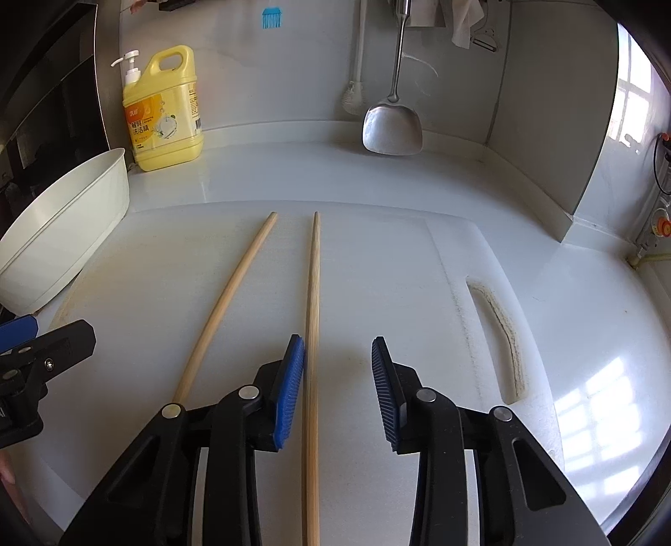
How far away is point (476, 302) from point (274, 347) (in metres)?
0.14

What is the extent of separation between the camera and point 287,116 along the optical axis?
38.2cm

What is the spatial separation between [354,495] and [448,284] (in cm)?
14.4

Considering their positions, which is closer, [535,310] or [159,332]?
[159,332]

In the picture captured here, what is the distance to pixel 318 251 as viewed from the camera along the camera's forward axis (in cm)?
17.9

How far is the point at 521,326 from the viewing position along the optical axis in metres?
0.15

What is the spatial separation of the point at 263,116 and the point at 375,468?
1.653 ft

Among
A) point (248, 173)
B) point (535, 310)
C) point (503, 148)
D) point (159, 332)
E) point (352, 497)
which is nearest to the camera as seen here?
point (352, 497)

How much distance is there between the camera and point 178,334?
13.1 centimetres

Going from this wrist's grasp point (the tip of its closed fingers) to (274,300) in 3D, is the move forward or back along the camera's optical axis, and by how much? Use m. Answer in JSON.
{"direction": "forward", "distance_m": 0.021}

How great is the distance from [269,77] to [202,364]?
0.45m

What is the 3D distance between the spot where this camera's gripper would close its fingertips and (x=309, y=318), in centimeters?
2.8

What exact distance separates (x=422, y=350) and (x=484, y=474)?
0.09 metres

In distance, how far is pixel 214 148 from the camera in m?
0.39

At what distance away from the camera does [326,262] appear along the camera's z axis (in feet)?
0.57

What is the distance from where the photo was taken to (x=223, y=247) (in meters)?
0.18

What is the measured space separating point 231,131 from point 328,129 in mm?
179

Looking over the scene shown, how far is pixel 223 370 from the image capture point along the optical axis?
118 millimetres

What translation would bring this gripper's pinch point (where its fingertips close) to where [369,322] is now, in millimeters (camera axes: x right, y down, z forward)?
(17, -16, 16)

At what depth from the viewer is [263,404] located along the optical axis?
72mm

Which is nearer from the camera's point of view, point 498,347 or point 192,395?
point 192,395

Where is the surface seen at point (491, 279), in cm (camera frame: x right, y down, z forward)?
(12.2, -0.6, 17.9)

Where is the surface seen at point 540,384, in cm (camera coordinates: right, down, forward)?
(13.1, 6.3, 11.9)

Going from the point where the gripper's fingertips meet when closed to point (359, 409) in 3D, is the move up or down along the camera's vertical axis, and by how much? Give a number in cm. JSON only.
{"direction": "down", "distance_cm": 2.1}

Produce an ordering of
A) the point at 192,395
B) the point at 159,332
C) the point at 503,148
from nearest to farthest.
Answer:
1. the point at 192,395
2. the point at 159,332
3. the point at 503,148

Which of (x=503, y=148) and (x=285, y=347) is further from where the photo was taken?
(x=503, y=148)

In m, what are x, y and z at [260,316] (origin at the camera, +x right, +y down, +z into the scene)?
(-0.044, 0.017, 0.143)
